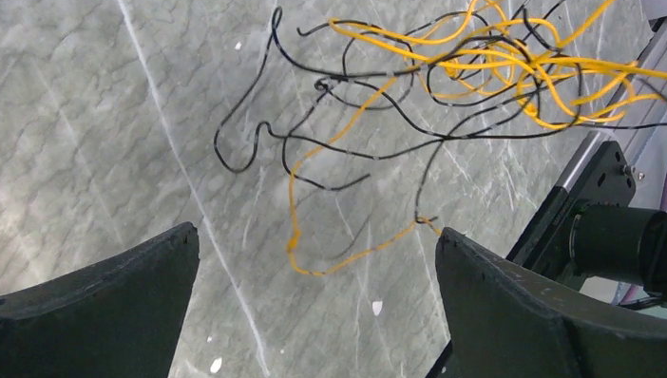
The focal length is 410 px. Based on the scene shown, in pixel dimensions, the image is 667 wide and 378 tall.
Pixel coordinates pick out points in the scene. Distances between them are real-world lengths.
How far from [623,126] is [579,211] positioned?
12.8 centimetres

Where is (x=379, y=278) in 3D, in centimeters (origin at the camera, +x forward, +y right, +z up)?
(27.1, 3.0, -5.9)

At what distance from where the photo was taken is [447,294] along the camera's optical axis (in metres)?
0.13

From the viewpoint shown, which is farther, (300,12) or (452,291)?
(300,12)

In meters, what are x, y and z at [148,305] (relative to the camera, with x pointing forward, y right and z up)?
(0.108, -0.049, -0.031)

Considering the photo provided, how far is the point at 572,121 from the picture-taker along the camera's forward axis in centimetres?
36.7

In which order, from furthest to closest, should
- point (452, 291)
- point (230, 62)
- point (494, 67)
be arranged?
point (494, 67) → point (230, 62) → point (452, 291)

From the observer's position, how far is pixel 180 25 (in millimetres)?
203

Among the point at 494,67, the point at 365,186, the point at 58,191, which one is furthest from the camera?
the point at 494,67

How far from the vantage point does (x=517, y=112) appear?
0.33m

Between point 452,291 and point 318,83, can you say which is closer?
point 452,291

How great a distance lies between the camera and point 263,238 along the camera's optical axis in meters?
0.23

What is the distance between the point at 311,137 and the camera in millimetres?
241

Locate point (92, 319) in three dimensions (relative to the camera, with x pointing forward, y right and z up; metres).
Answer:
(0.083, -0.049, -0.027)

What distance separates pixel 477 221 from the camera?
0.32 metres

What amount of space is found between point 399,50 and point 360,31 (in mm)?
30

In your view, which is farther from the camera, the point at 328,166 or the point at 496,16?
the point at 496,16

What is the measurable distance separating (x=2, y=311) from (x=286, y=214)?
16.8 centimetres

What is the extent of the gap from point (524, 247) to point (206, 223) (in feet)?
0.86

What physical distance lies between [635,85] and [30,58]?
0.51 meters

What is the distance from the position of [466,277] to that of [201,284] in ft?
0.49

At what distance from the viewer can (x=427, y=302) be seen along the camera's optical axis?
29.4 centimetres

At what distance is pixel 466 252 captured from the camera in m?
0.12
